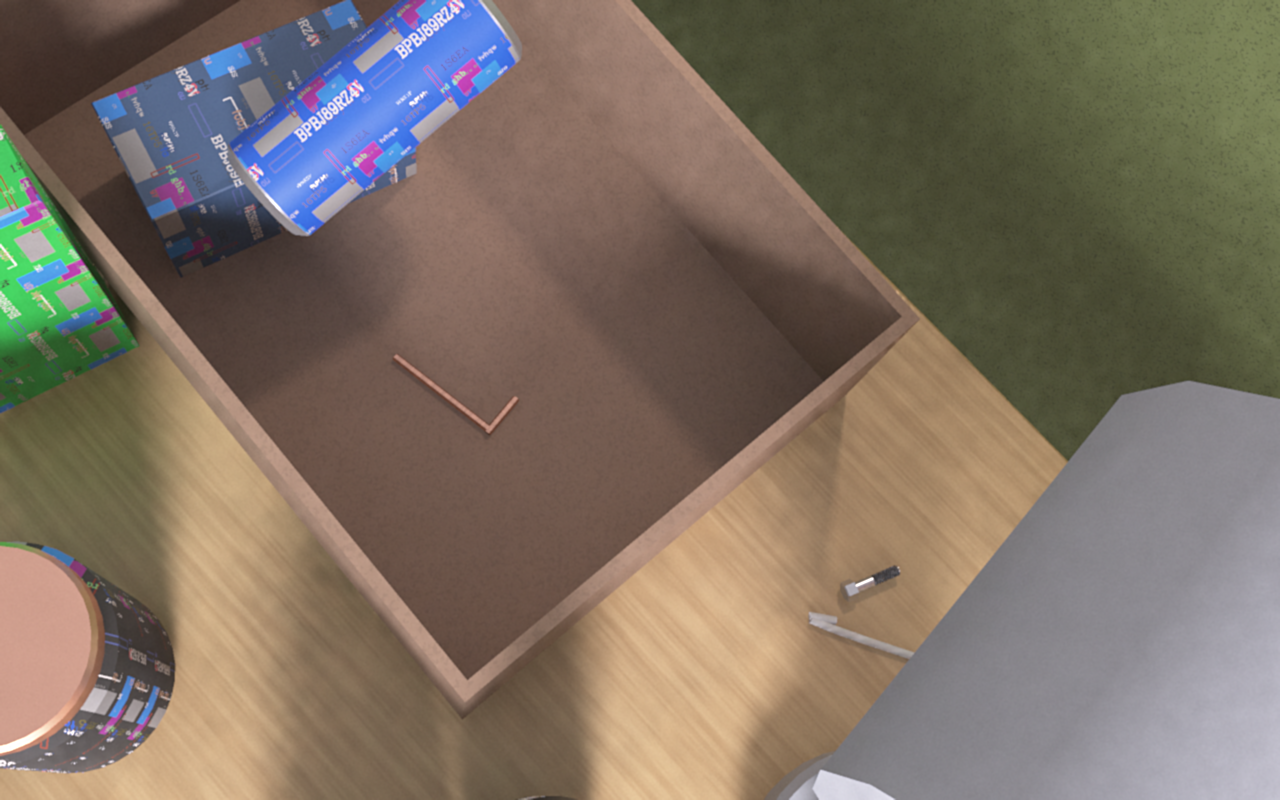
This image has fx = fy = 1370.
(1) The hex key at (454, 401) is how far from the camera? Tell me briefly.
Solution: Somewhere near 69.0 centimeters.
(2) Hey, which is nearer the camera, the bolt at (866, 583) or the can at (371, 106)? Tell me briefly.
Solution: Closer: the can
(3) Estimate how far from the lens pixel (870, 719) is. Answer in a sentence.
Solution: The depth is 26.6 centimeters.
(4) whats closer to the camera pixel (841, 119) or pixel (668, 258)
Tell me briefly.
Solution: Pixel (668, 258), I think.
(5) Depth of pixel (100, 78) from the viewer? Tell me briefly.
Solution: 70.9 centimeters from the camera.
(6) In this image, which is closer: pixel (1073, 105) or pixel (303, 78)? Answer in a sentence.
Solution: Pixel (303, 78) is closest.
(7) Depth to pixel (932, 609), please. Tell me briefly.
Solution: 70.0 centimeters, roughly.
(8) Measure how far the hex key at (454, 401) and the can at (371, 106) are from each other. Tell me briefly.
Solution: 16.3 centimeters or so.
